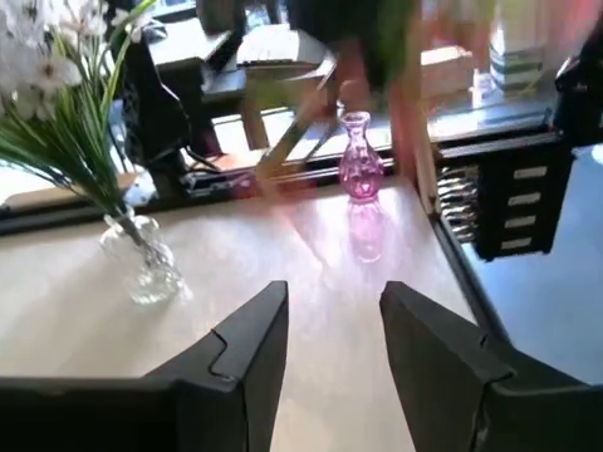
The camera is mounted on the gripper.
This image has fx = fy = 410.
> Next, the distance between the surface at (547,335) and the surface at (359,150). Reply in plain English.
About 40.9 in.
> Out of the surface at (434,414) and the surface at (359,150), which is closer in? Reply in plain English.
The surface at (434,414), I think.
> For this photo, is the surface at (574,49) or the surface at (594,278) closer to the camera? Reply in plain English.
Looks like the surface at (574,49).
